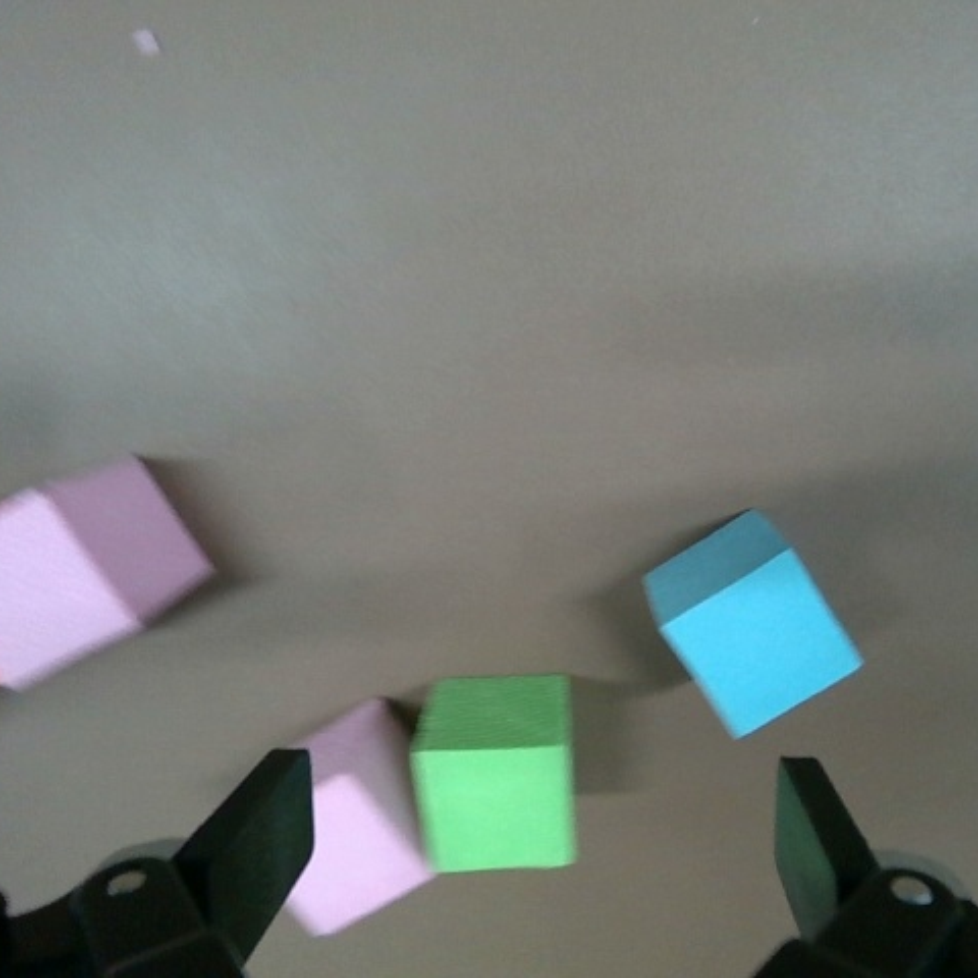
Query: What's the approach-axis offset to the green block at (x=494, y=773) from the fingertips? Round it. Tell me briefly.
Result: Something like 15 cm.
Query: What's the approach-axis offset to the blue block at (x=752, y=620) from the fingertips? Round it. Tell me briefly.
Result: Something like 15 cm.
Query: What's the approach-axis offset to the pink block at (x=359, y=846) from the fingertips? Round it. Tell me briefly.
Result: Something like 16 cm.
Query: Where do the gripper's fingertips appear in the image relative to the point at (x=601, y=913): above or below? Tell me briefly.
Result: The gripper's fingertips appear above the point at (x=601, y=913) in the image.
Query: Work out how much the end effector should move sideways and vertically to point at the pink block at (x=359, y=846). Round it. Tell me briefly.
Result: Approximately 9 cm to the left and 10 cm down.
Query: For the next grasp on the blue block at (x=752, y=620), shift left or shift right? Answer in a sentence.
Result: The answer is right.
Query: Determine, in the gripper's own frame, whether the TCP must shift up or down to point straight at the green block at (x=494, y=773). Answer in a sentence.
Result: To aim directly at the green block at (x=494, y=773), the end effector must shift, in its own frame, down.
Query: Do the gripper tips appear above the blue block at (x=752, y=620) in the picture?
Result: No.
